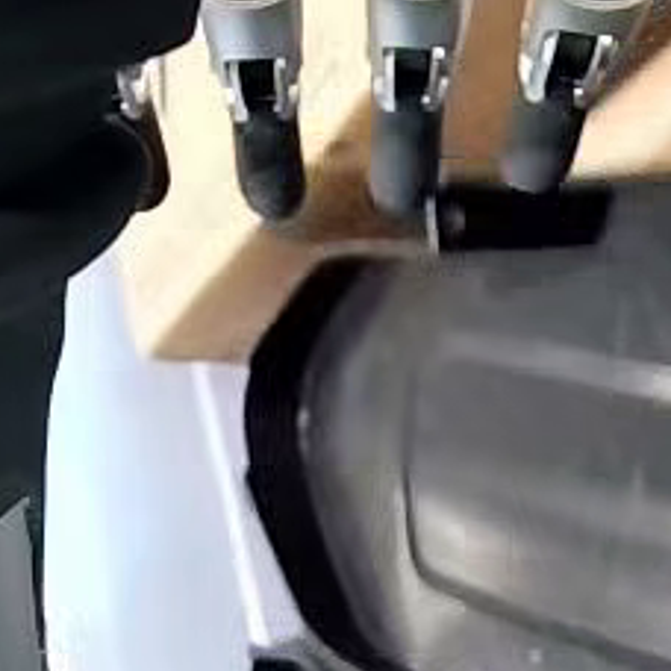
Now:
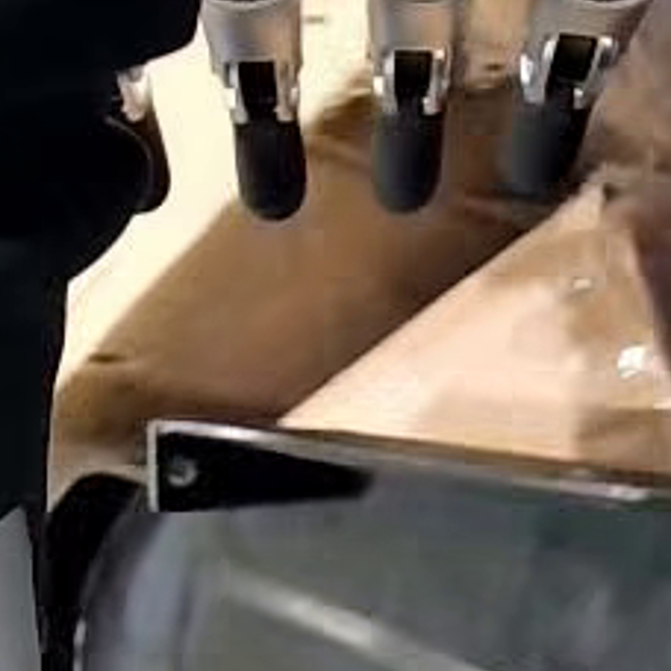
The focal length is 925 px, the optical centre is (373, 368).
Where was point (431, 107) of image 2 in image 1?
on the gripper
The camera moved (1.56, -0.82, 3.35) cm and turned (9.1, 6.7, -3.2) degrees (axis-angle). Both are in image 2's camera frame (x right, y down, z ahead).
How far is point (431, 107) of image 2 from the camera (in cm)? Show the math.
In image 1: it moves with the camera, so can't triangulate
Estimated depth: about 16.4 cm
